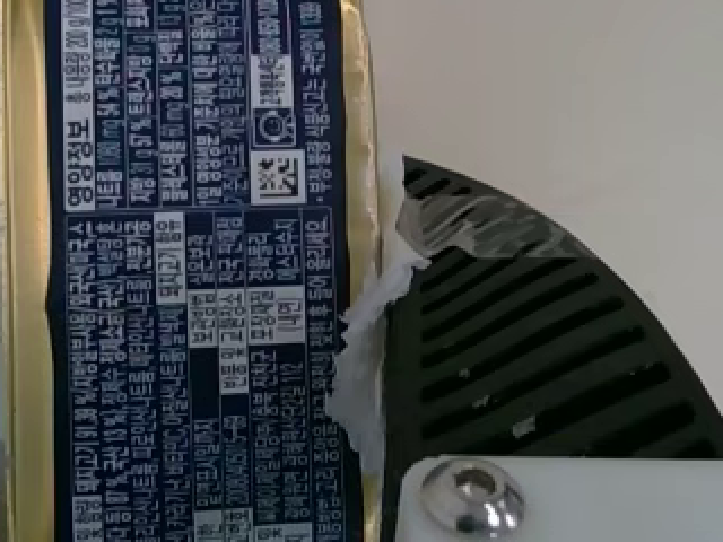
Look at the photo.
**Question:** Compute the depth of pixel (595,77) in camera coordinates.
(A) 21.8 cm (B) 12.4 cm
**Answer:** (A) 21.8 cm

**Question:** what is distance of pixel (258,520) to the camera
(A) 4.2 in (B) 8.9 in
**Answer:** (A) 4.2 in

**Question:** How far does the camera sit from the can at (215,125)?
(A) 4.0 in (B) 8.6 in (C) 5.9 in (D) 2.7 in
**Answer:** (A) 4.0 in

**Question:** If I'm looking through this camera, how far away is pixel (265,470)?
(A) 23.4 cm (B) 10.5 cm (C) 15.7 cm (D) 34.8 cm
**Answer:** (B) 10.5 cm

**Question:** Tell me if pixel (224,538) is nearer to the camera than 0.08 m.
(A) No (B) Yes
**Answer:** (A) No

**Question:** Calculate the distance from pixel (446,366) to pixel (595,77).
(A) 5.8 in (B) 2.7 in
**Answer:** (A) 5.8 in

